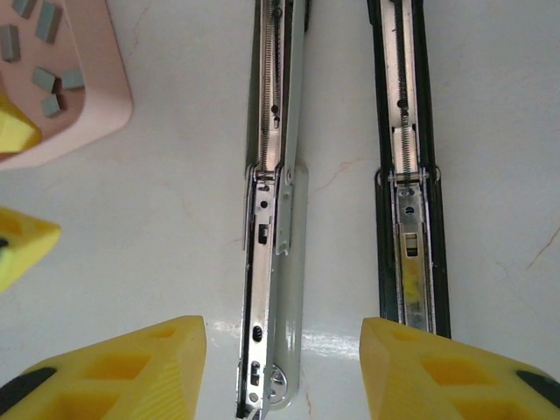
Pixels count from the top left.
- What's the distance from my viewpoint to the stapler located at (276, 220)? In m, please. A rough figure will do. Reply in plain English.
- From the lens, the stapler located at (276, 220) is about 0.18 metres away.
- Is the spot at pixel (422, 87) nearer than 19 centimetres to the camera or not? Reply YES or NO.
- YES.
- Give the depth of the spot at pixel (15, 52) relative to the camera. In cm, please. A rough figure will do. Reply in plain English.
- The estimated depth of the spot at pixel (15, 52) from the camera is 26 centimetres.
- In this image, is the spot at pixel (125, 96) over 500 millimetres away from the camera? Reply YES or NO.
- NO.
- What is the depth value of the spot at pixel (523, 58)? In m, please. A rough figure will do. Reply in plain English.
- The range from the camera to the spot at pixel (523, 58) is 0.16 metres.
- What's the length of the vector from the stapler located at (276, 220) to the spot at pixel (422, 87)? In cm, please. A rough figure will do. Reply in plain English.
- Measured in 3D, the distance from the stapler located at (276, 220) to the spot at pixel (422, 87) is 9 centimetres.
